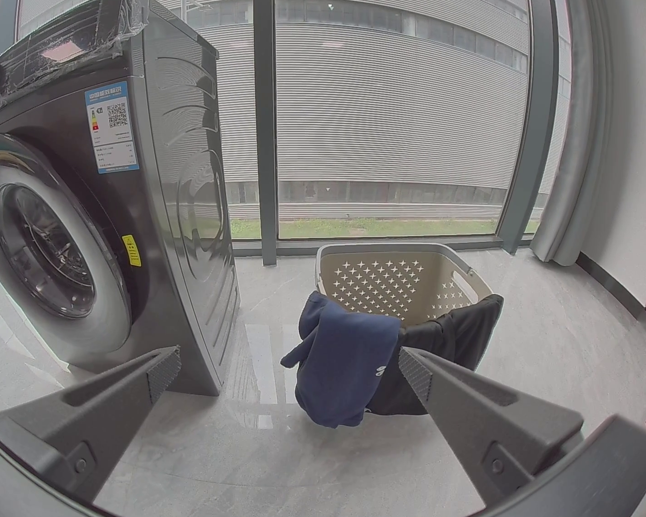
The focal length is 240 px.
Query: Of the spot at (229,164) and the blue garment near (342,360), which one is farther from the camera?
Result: The spot at (229,164).
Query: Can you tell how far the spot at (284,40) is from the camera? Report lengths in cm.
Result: 70.2 centimeters.
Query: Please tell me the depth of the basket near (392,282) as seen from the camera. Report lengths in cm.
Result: 68.3 centimeters.
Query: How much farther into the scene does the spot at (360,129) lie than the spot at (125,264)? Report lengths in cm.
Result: 68.2 centimeters.
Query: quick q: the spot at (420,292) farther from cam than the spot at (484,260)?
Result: No.
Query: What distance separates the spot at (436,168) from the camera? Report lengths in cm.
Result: 113.6 centimeters.
